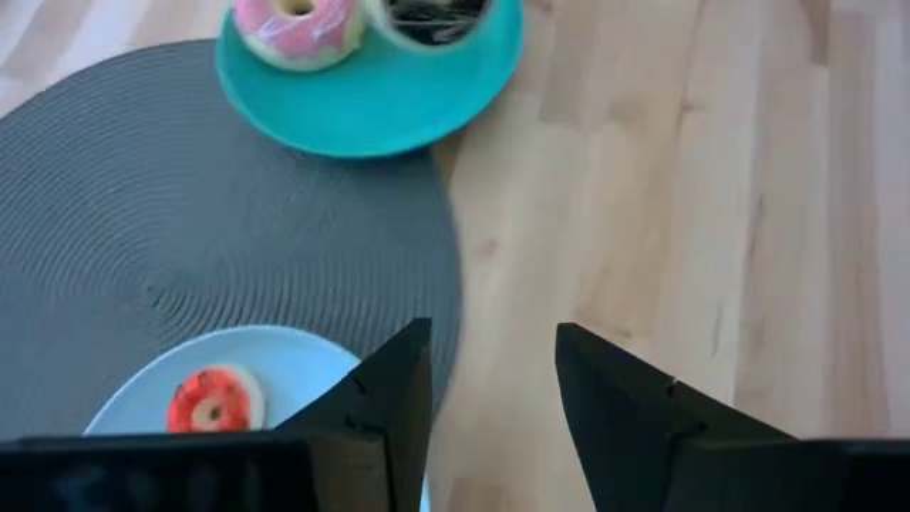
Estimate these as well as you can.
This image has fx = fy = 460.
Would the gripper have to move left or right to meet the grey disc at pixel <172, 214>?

left

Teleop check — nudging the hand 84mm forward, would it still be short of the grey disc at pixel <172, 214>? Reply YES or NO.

YES

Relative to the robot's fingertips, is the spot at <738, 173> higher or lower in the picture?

higher

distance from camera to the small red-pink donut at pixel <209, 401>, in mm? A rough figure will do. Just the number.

235

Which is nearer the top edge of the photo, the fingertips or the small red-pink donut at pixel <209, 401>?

the fingertips

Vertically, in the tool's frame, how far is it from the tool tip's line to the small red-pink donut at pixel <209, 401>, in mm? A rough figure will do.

down by 94

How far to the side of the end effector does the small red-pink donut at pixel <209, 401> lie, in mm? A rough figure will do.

left by 139

